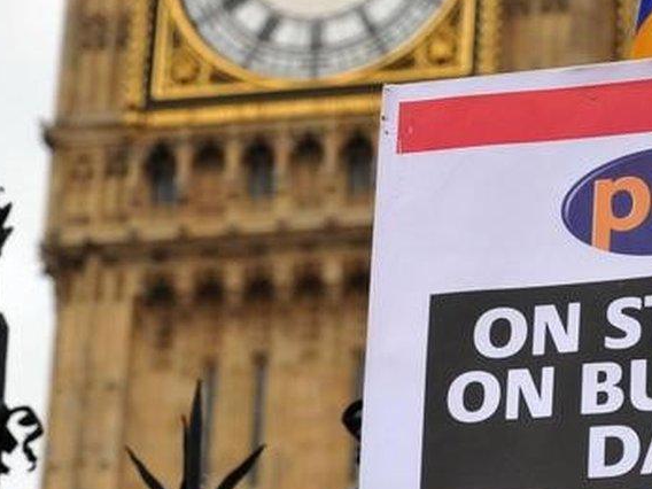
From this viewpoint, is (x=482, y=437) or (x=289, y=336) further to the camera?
(x=289, y=336)

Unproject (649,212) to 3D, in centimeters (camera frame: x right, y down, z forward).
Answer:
(73, -7, 1041)

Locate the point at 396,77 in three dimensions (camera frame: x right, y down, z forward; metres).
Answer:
(0.83, -1.96, 54.19)

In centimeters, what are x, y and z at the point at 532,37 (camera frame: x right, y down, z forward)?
(248, -249, 5558)

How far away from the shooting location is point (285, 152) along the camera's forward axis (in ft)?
184

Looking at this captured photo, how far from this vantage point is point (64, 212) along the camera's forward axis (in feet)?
188

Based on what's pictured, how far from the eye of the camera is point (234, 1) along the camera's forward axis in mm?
56253

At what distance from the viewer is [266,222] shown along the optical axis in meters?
56.6

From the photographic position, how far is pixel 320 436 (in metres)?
55.5

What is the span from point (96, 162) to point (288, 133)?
108 inches

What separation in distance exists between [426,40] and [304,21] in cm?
211

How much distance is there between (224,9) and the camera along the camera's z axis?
56160 mm

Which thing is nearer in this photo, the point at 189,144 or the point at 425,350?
the point at 425,350

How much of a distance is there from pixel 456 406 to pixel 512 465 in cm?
21

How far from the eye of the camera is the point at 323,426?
5549 centimetres

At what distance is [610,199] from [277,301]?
46210 mm

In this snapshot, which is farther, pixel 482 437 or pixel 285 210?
pixel 285 210

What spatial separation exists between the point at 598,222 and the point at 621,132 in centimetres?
23

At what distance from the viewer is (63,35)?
2303 inches

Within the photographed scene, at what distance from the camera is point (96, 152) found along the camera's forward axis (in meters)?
57.2

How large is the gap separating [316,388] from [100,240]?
10.8 feet
